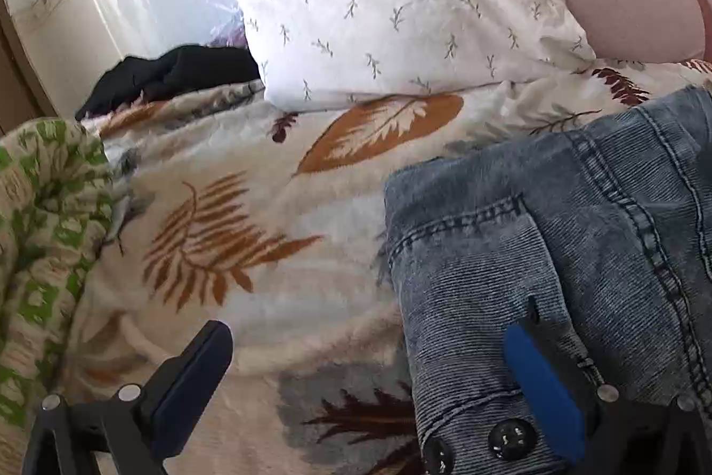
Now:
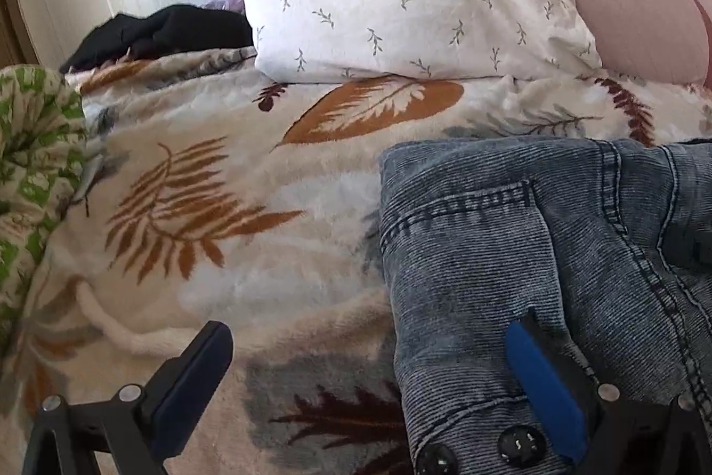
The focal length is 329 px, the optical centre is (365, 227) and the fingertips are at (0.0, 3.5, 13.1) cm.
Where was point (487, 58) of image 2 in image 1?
[483, 67]
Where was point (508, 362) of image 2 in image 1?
[506, 359]
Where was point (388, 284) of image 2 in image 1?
[397, 294]
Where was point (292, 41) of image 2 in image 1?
[296, 74]
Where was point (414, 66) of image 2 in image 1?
[414, 85]
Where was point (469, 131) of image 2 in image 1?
[469, 144]
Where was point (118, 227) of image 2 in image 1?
[153, 263]
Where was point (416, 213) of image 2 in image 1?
[418, 231]
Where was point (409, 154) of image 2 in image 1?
[406, 180]
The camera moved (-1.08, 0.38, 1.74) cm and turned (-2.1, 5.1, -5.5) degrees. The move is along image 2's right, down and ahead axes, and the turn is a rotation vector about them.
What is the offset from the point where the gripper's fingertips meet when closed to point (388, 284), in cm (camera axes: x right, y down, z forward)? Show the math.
Same point in image 1: (397, 294)
Lens distortion: small
With the camera's turn undone = (397, 294) rotated by (2.1, -5.1, 5.5) degrees = (362, 283)
Disparity in x = 362 - 388 = -26 px
Pixels from centre = 362 - 365 = -3 px
Depth = (focal length × move right - pixels from centre × move ahead) / disparity = (329 × (-1.08) - (-3) × 1.74) / (-26) = (-355.32 - (-5.22)) / (-26) = -350.1 / (-26) = 13.5 cm
Right of the camera = (x - centre x) × depth / focal length = (388 - 365) × 13.5 / 329 = 0.9 cm
Down from the camera = (y - centre y) × depth / focal length = (284 - 227) × 13.5 / 329 = 2.3 cm
From the fingertips = (right, down, depth) - fingertips = (0.9, 2.3, 13.5) - (0.0, 3.5, 13.1) = (0.9, -1.2, 0.4) cm
Would the fingertips close on that exact spot? maybe
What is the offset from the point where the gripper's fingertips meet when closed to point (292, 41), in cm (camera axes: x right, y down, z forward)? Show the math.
Same point in image 1: (296, 74)
Lens distortion: too large to triangulate
Depth ≈ 27.2 cm
Right of the camera ≈ -7.0 cm
Down from the camera ≈ -17.8 cm
From the fingertips = (right, down, depth) - fingertips = (-7.0, -17.8, 27.2) - (0.0, 3.5, 13.1) = (-7.0, -21.3, 14.1) cm
Would the fingertips close on that exact spot? no
